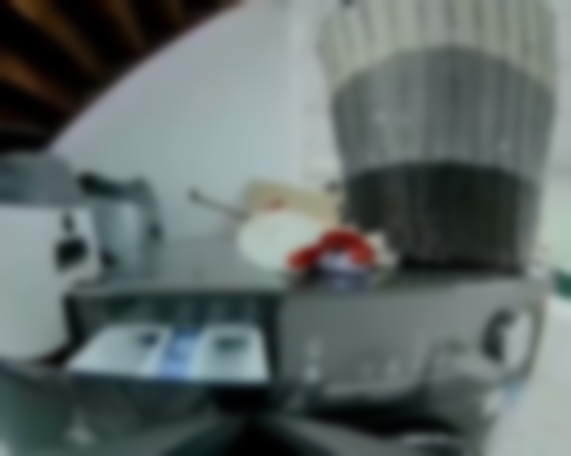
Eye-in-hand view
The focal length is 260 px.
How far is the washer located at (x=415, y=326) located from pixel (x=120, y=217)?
Roughly 1118 mm.
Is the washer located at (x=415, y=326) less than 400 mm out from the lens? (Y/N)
Y.
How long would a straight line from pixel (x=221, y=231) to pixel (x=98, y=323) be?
Straight line: 1480 mm.
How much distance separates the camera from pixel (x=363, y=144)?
Depth: 414 mm.
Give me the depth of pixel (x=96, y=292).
The depth is 203 mm.
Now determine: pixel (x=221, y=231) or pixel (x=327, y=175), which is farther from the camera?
Pixel (x=327, y=175), I'd say.
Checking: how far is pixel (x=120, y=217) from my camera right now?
Depth: 979 mm.
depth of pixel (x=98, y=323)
I'd estimate 205 mm.
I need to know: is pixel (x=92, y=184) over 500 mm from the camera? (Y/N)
Y.
